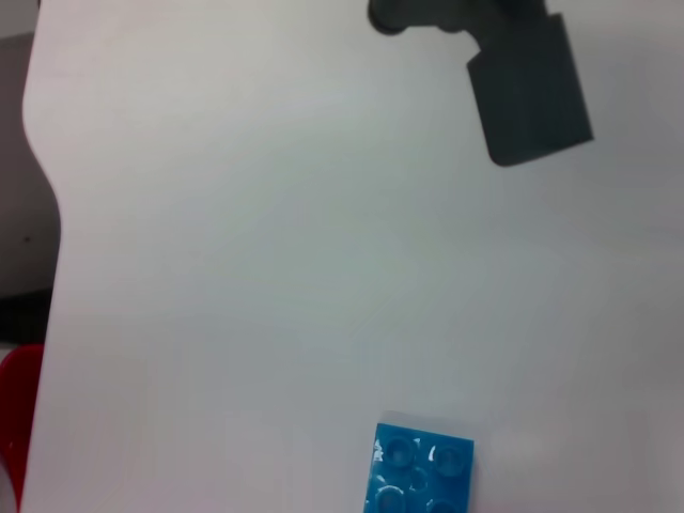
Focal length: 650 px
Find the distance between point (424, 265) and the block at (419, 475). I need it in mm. 71 mm
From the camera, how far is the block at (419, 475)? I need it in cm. 20.1 cm
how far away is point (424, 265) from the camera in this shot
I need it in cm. 23.1 cm
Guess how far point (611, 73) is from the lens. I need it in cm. 25.3 cm
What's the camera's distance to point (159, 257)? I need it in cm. 23.8 cm
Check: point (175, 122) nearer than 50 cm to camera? Yes
